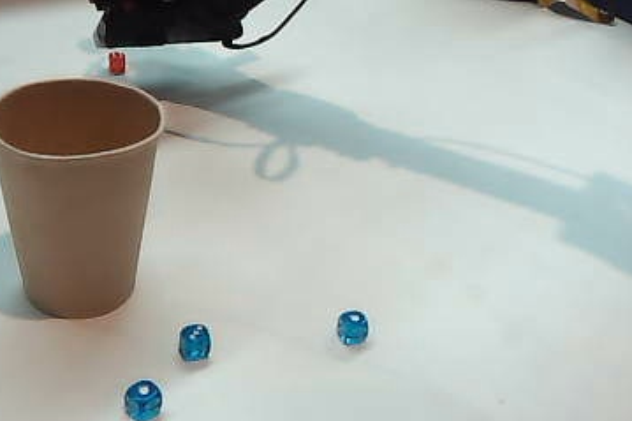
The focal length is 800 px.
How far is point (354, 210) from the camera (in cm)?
48.0
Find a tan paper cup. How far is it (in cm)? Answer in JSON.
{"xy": [74, 198], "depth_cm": 32.7}
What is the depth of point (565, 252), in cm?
46.8
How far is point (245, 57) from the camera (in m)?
0.66
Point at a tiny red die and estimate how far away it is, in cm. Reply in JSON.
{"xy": [117, 64], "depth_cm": 60.6}
